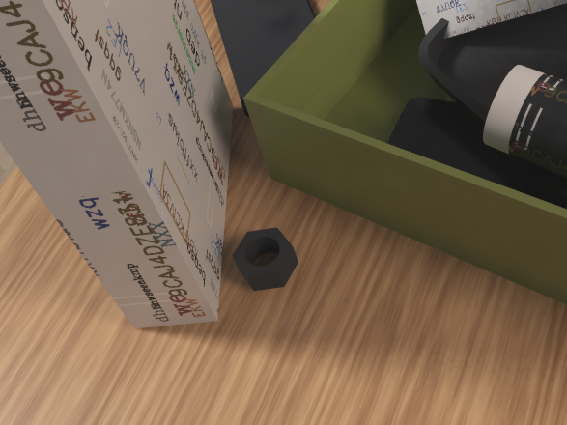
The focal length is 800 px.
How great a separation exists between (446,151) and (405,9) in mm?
141

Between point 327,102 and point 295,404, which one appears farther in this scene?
point 327,102

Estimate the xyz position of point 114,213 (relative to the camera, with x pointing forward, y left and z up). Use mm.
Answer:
(386, 82, -1)

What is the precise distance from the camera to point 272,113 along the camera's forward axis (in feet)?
1.511

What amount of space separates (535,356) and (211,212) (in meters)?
0.201

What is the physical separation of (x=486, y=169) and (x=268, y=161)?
136 millimetres

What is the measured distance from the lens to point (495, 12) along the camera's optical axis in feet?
1.577

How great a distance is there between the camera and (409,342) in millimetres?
433

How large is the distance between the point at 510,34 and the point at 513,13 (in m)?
0.037

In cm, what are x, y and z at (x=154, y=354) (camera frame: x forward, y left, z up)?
(46.2, 7.5, -8.2)

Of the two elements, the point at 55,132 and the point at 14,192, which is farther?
the point at 14,192

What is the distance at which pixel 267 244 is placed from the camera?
482 mm

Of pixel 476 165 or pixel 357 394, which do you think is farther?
pixel 476 165

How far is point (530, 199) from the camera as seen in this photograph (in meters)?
0.382

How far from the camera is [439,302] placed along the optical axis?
44.4cm

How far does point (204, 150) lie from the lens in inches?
18.95

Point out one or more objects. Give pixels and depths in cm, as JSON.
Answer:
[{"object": "nut", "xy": [262, 246], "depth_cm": 48.4}]

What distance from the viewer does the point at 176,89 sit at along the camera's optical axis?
43.8 cm
